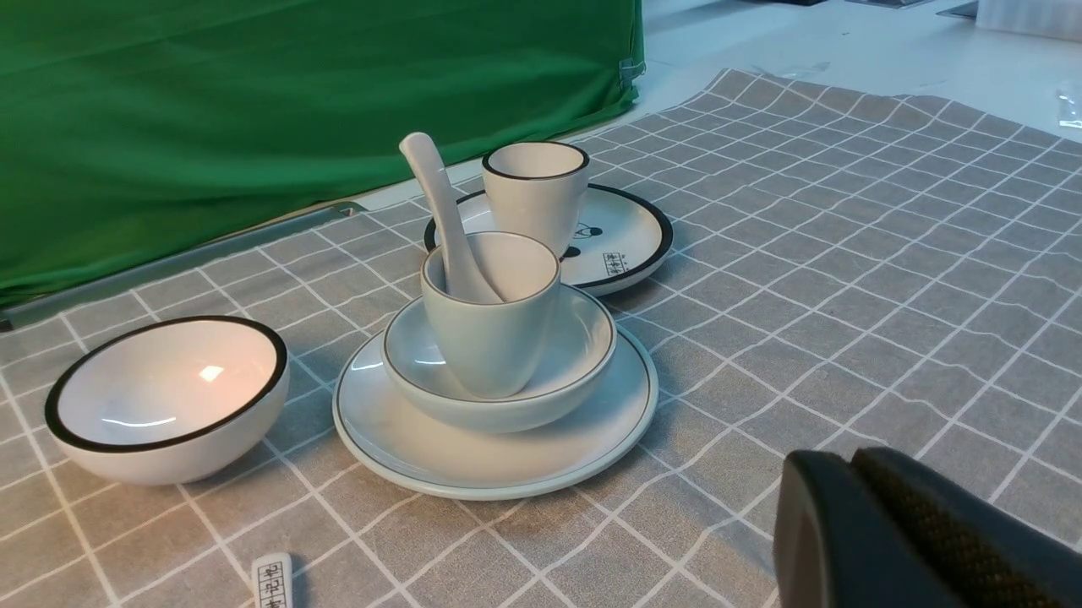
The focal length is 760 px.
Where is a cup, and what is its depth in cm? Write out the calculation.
Position in the image: (490, 334)
Edges: (427, 314), (553, 314)
Size in the image = 553 - 427 = 126 px
Actual size ≈ 6.4 cm
Distance = focal length * actual size / size in the image = 760 * 6.4 / 126 = 38.6 cm
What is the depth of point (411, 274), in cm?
57.3
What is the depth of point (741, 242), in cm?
60.8
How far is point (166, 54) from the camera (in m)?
0.562
